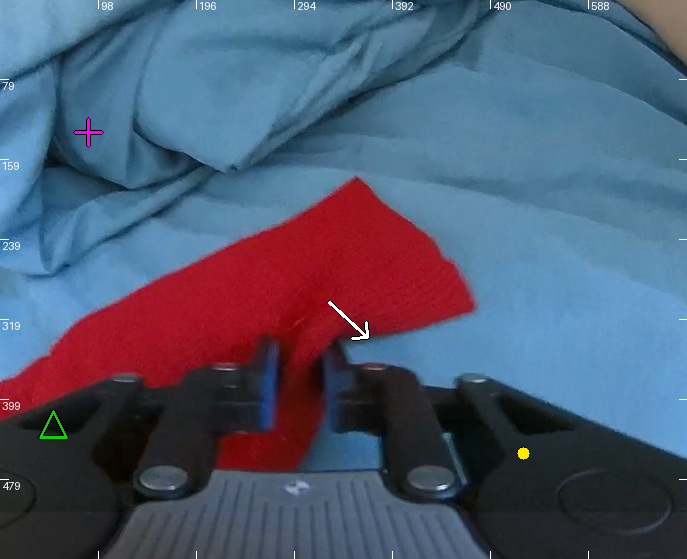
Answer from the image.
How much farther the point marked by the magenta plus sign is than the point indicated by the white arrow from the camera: 42 millimetres.
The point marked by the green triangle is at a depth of 70 millimetres.
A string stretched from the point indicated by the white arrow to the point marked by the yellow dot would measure 85 millimetres.
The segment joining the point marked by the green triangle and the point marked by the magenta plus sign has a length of 171 millimetres.
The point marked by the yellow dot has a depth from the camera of 66 millimetres.
